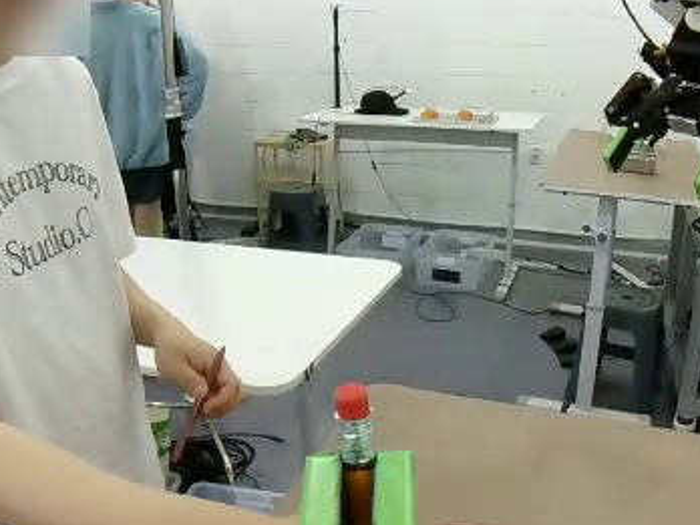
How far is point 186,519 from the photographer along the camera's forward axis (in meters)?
0.469

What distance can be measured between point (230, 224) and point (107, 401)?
13.169 feet

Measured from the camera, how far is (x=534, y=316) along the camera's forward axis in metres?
3.441

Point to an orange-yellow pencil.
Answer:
(355, 409)

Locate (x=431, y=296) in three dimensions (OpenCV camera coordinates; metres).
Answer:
(0.417, 0.174, 3.716)

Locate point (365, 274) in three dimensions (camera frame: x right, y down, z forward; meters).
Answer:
(0.031, 0.025, 1.491)

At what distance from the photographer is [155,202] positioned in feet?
9.360

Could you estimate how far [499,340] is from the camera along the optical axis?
3.209 m

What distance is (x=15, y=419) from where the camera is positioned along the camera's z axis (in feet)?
1.856

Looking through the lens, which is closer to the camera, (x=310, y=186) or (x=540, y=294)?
(x=540, y=294)

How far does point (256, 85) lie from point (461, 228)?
1.601 m

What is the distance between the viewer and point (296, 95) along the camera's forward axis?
14.890 ft

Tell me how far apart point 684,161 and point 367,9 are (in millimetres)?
2257

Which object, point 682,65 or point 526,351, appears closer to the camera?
point 682,65

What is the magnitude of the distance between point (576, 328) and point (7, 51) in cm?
311.1

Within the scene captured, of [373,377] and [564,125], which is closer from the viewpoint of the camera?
[373,377]

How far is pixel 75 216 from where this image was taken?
639 millimetres

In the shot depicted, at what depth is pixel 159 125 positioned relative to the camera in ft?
8.904
